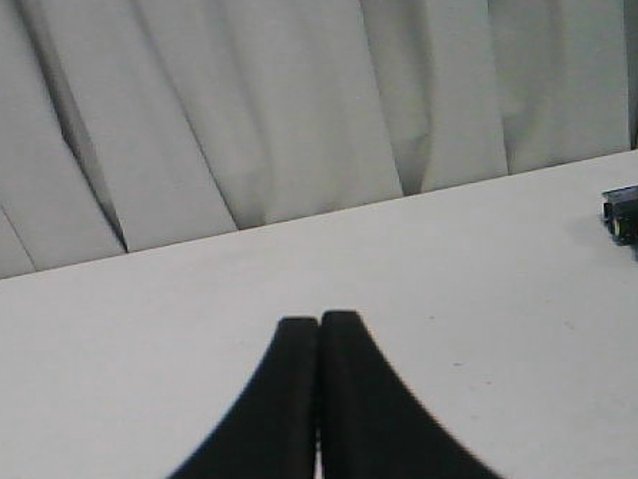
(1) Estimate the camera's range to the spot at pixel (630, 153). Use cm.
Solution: Around 67.8 centimetres.
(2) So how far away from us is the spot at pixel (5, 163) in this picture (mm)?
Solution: Its depth is about 656 millimetres.
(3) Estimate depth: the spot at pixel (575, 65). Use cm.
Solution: It's about 61.7 centimetres away.
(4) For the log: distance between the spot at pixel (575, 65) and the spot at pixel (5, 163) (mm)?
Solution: About 528 millimetres apart.
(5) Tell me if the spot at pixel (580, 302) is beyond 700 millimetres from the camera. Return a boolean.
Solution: false
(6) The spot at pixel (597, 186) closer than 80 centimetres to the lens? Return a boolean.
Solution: true
